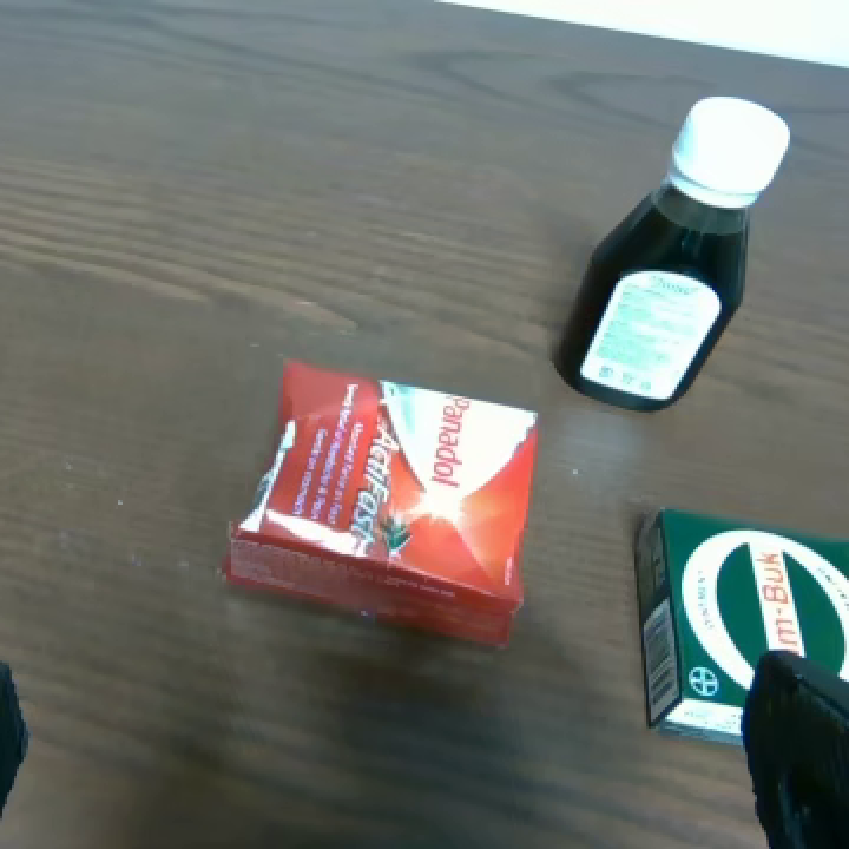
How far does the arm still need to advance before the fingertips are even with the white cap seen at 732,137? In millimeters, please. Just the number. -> 171
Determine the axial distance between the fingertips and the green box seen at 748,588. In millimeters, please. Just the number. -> 107
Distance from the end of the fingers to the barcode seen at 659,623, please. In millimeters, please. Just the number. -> 157
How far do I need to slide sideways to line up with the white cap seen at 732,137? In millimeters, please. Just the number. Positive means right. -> 110
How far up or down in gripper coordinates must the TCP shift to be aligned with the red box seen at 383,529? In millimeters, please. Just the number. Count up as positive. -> -50
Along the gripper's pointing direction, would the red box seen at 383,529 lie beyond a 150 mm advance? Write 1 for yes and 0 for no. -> 0
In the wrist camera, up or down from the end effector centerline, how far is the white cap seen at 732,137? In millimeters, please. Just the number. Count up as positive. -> 49
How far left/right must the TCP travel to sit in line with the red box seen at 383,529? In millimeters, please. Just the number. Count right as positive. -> 6
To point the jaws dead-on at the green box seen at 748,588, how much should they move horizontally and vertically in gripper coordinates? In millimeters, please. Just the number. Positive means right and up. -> 112, -67
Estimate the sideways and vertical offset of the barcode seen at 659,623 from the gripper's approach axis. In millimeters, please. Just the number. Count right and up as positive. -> 87, -78
